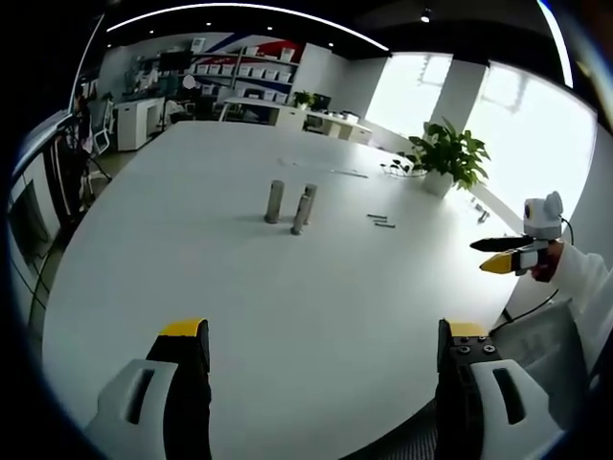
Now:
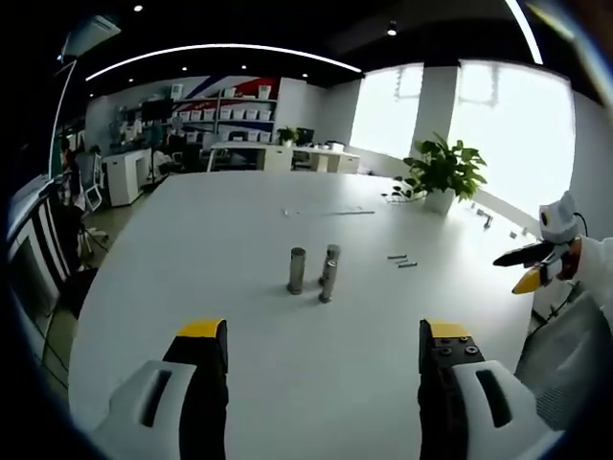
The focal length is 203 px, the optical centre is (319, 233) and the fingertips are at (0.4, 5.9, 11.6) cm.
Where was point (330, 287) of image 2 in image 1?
[302, 221]
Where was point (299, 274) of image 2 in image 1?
[276, 207]
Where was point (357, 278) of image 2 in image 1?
[332, 223]
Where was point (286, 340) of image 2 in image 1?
[250, 258]
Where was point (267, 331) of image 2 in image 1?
[235, 248]
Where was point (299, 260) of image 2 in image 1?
[277, 190]
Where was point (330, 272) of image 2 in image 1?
[303, 205]
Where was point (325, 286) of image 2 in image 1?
[297, 219]
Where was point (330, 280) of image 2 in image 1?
[302, 213]
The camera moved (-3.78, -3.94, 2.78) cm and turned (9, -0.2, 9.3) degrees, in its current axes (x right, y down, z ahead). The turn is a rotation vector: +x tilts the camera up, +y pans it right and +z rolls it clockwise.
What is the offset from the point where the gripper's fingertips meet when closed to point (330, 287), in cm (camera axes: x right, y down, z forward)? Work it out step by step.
Match in image 1: (302, 221)
Lens distortion: too large to triangulate
Estimated depth ≈ 26.4 cm
Right of the camera ≈ 1.5 cm
Down from the camera ≈ 7.3 cm
From the fingertips = (right, down, depth) − fingertips = (1.5, 7.3, 26.4) − (0.4, 5.9, 11.6) = (1.1, 1.4, 14.8) cm
If I closed now, would that point be between the fingertips? no
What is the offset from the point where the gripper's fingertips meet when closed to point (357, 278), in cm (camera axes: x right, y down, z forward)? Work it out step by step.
Match in image 1: (332, 223)
Lens distortion: too large to triangulate
Estimated depth ≈ 32.9 cm
Right of the camera ≈ 6.3 cm
Down from the camera ≈ 7.5 cm
From the fingertips = (right, down, depth) − fingertips = (6.3, 7.5, 32.9) − (0.4, 5.9, 11.6) = (5.9, 1.6, 21.3) cm
If I closed now, would that point be between the fingertips? no
